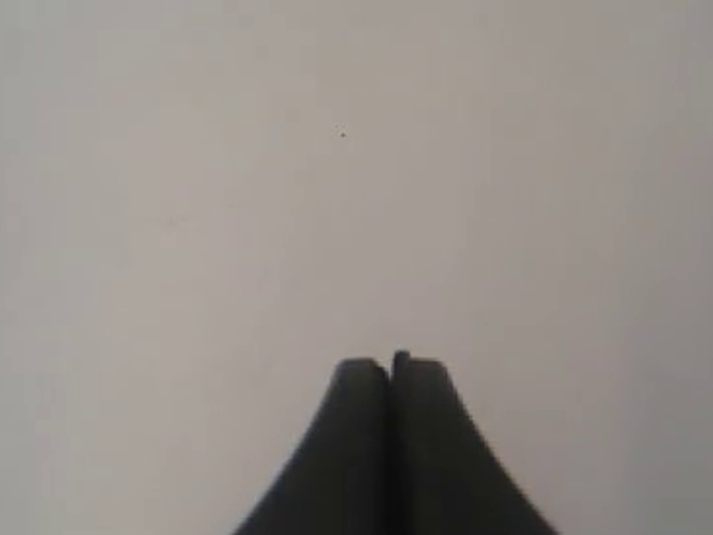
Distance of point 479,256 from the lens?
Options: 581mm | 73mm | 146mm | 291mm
291mm
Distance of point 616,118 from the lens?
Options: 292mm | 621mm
292mm
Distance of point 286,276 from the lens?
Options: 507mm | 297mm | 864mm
297mm
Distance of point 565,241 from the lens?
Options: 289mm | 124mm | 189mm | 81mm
289mm
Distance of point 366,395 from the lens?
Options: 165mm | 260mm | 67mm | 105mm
105mm
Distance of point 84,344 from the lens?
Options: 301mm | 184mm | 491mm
301mm
